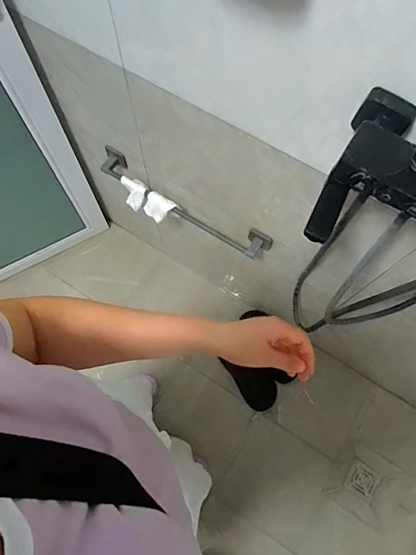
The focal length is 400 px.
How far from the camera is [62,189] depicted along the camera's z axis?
1.305 meters

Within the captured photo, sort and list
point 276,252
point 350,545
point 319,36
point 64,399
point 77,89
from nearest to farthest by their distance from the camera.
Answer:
1. point 64,399
2. point 319,36
3. point 77,89
4. point 276,252
5. point 350,545

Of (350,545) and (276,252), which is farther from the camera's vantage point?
(350,545)

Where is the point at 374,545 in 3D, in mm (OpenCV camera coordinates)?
(531, 858, 1299)

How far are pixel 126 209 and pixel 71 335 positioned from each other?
3.443ft

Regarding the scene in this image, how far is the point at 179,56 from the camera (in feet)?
2.146

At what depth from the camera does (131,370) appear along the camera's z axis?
4.661 feet

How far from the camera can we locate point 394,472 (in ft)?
4.462

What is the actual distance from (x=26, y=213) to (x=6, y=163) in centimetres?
24.6

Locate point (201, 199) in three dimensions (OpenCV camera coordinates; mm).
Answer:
(-17, -197, 993)

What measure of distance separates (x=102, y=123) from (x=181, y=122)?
0.996 ft

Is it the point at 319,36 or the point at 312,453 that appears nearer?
the point at 319,36

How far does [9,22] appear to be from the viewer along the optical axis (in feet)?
2.413

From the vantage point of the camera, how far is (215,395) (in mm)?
1467

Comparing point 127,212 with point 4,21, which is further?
point 127,212

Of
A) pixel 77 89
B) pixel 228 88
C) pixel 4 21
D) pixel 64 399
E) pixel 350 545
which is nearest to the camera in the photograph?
pixel 64 399

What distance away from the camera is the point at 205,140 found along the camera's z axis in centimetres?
78.3

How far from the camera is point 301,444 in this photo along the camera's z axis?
1363 mm

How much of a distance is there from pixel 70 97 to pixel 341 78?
27.63 inches

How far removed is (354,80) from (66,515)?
20.54 inches

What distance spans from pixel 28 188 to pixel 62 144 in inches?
7.69

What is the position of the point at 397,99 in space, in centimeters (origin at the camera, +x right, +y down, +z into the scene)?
(22.0, -20.8, 45.7)

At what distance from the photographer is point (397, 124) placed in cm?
47.6
